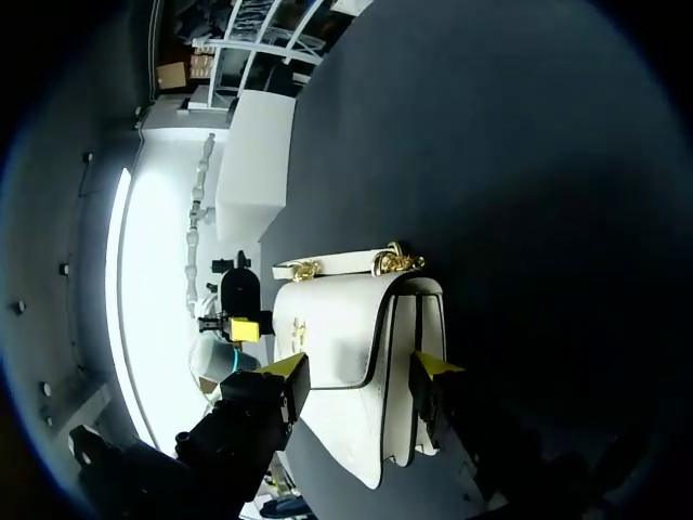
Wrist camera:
Q1. the depth at the point at [429, 258]?
A1. 141 mm

Q2. dist the point at [255, 187] to the point at [174, 365]?
A2. 2750 mm

Q3. What's the depth to the point at [459, 191]?
A3. 121 mm

Q4. How much distance separates the camera from the point at [382, 115]?
A4. 179 mm

